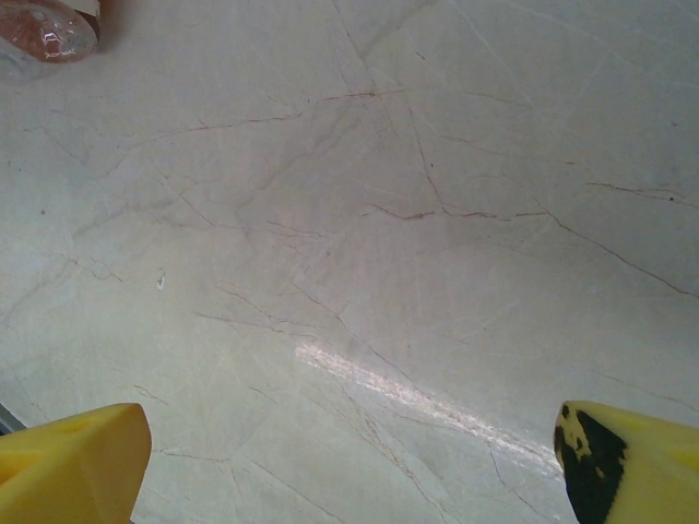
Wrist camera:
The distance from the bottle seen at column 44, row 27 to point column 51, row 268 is 0.159 m.
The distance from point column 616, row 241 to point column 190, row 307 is 0.201 m.
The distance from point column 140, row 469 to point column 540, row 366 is 0.126 m.
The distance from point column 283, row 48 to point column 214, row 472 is 0.221 m.
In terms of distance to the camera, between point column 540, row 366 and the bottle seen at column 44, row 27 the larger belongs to the bottle seen at column 44, row 27.
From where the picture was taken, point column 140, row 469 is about 0.090 m away.
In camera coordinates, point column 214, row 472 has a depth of 0.235 m.
